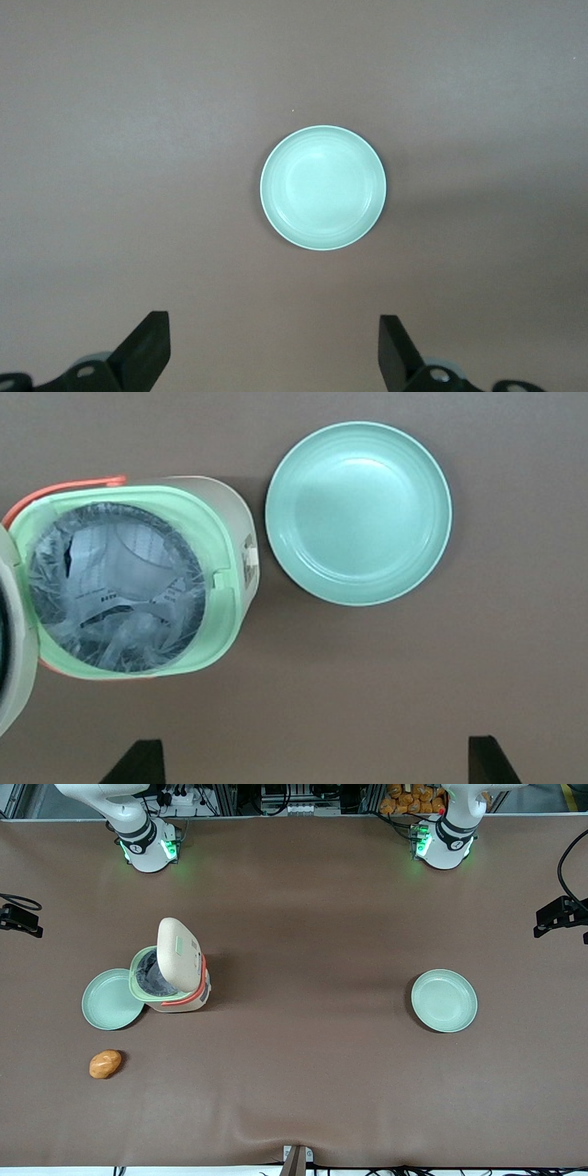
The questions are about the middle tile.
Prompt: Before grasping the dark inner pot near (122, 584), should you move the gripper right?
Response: no

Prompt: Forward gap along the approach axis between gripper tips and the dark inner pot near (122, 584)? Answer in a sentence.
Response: The gripper's remaining advance to be level with the dark inner pot near (122, 584) is 24.7 centimetres.

